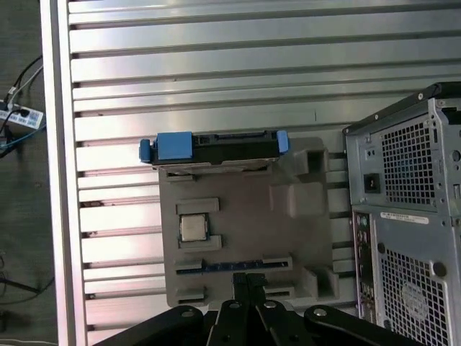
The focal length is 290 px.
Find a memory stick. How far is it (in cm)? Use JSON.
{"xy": [230, 265], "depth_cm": 35.8}
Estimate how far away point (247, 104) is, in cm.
38.5
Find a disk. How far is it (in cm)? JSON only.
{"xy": [215, 147], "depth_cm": 22.4}
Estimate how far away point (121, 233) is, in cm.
37.4
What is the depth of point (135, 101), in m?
0.382
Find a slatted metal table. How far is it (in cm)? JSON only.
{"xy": [215, 64], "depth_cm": 38.6}
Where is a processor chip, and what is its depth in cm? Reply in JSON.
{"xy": [192, 227], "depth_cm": 35.8}
